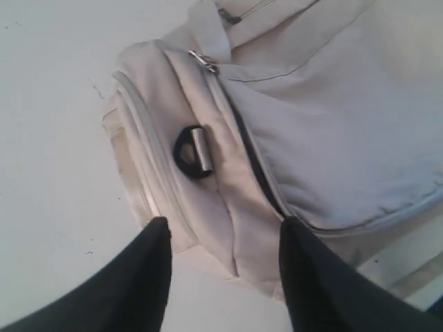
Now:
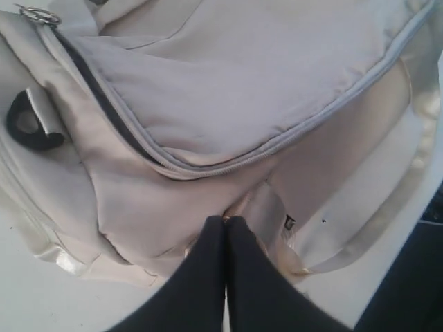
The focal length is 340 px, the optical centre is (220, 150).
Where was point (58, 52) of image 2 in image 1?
[222, 105]
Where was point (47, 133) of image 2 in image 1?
[204, 170]
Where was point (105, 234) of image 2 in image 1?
[235, 259]
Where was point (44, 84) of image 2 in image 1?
[203, 124]
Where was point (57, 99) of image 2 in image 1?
[210, 138]
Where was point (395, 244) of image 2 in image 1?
[432, 296]
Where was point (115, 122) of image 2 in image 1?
[255, 174]
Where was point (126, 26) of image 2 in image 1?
[250, 51]
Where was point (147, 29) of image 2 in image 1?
[269, 59]
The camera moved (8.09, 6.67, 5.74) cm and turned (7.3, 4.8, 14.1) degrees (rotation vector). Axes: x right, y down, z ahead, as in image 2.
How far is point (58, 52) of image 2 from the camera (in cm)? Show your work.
Same point in image 1: (222, 105)
Lens distortion: small
With the camera's turn undone = (222, 105) rotated by (-7.3, -4.8, -14.1) degrees = (188, 152)
Shift in x = 188 - 58 = 130 px
Pixels from centre = 188 - 220 = -32 px
Depth = (focal length * move right - pixels from centre * move ahead) / shift = (340 * 8.09 - (-32) * 5.74) / 130 = (2750.6 - (-183.68)) / 130 = 2934.28 / 130 = 22.6 cm
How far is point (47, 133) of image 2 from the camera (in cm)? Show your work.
Same point in image 1: (204, 170)
Lens distortion: small
With the camera's turn undone = (204, 170) rotated by (-7.3, -4.8, -14.1) degrees = (186, 221)
Shift in x = 186 - 47 = 139 px
Pixels from centre = 186 - 220 = -34 px
Depth = (focal length * move right - pixels from centre * move ahead) / shift = (340 * 8.09 - (-34) * 5.74) / 139 = (2750.6 - (-195.16)) / 139 = 2945.76 / 139 = 21.2 cm
